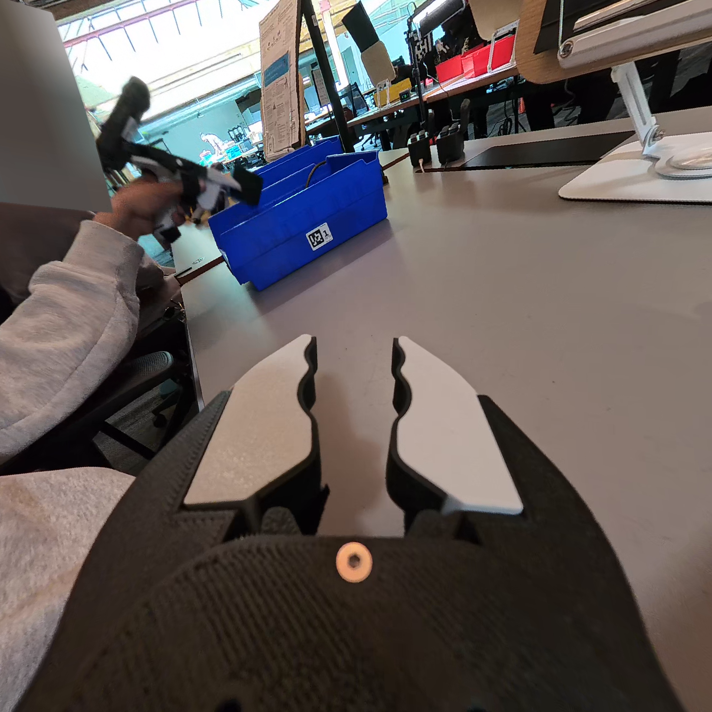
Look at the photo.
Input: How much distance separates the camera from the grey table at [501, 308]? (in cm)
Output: about 26.6 centimeters
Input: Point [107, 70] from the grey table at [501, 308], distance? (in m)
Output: about 7.247 meters
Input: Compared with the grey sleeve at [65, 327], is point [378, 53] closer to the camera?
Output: no
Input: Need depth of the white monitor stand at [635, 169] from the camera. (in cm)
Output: about 34.8 centimeters
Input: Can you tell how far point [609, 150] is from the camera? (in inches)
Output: about 16.4 inches
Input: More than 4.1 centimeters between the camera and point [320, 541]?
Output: yes
